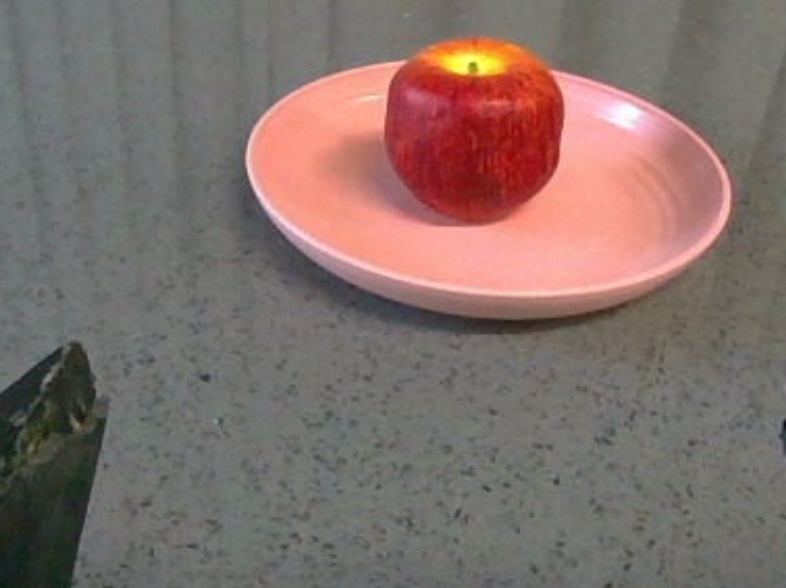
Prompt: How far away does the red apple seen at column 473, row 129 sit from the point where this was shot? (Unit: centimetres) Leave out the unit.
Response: 30.3

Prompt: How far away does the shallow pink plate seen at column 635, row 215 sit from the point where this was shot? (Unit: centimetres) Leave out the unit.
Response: 34.5

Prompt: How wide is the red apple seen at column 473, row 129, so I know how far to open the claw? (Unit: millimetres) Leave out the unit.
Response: 67

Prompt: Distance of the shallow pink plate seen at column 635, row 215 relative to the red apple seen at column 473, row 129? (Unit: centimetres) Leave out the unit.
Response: 9.1

